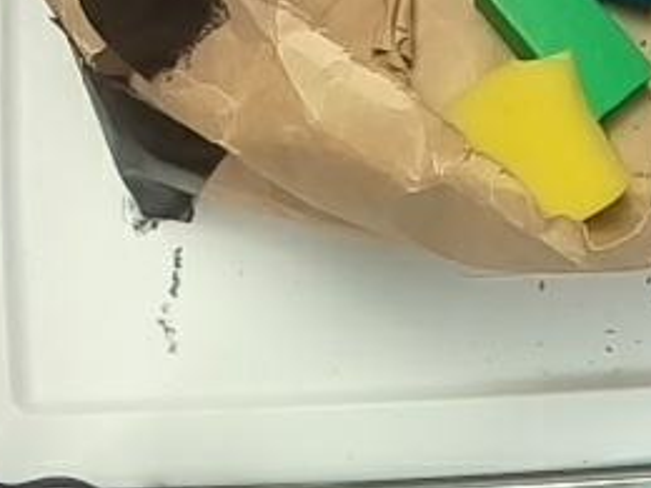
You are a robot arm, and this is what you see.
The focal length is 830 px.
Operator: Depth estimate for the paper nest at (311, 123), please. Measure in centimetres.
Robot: ~18.3 cm
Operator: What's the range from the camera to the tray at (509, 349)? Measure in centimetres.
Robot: ~28.3 cm
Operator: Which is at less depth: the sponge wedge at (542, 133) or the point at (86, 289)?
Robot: the sponge wedge at (542, 133)
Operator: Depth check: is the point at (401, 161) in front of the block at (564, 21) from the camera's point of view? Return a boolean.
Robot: true
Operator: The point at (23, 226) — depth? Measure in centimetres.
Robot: ~31.3 cm
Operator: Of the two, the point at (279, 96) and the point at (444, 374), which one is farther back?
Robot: the point at (444, 374)
